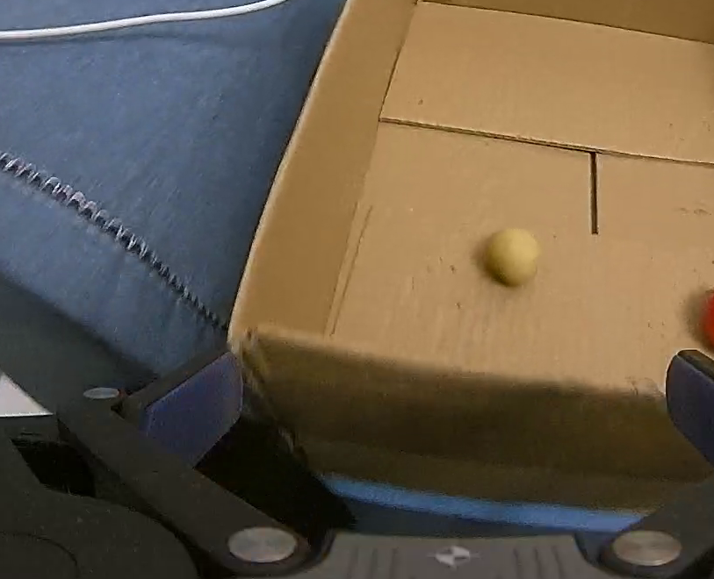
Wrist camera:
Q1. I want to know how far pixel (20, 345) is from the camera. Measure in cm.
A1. From the lens, pixel (20, 345) is about 27.9 cm away.

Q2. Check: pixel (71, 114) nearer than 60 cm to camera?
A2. Yes.

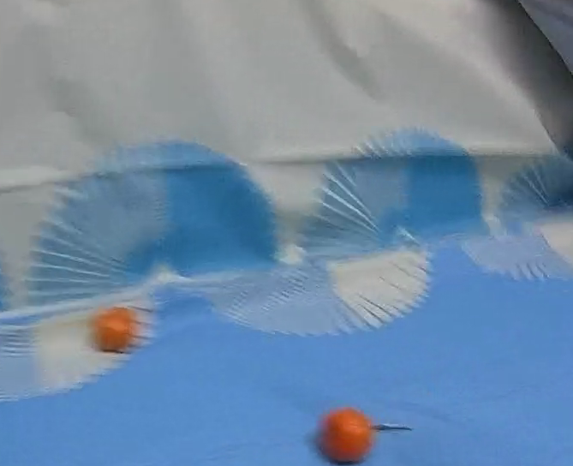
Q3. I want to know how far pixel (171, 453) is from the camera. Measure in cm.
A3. From the lens, pixel (171, 453) is about 43.8 cm away.

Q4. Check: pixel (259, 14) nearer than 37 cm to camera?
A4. No.

